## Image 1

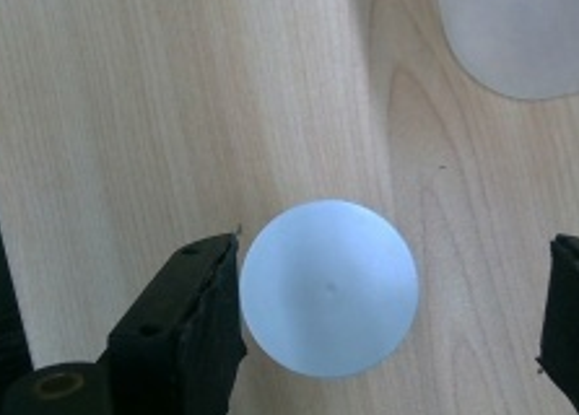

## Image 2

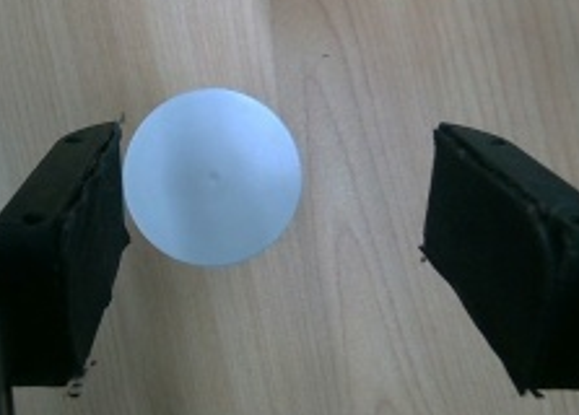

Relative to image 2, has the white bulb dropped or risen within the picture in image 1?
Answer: dropped
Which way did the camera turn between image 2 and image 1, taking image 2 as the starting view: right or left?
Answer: left
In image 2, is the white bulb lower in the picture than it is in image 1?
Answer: no
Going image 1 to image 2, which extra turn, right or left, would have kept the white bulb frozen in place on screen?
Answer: left
